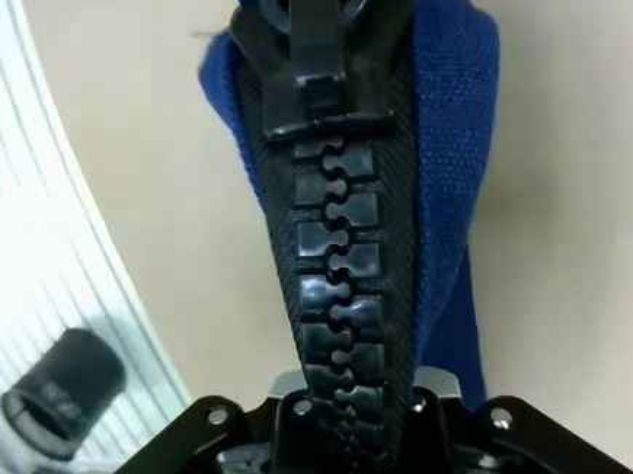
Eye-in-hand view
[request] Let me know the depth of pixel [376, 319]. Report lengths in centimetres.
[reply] 9.0 cm
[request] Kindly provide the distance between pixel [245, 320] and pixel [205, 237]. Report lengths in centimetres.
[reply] 4.2 cm
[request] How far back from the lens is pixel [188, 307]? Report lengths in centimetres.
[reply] 23.4 cm
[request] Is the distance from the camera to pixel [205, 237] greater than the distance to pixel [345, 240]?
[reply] Yes
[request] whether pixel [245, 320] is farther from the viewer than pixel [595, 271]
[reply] Yes
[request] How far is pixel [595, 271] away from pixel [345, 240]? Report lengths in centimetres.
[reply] 14.2 cm
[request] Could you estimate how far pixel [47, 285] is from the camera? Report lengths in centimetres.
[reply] 44.4 cm
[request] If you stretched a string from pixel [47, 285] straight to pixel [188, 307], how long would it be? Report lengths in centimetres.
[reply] 28.3 cm
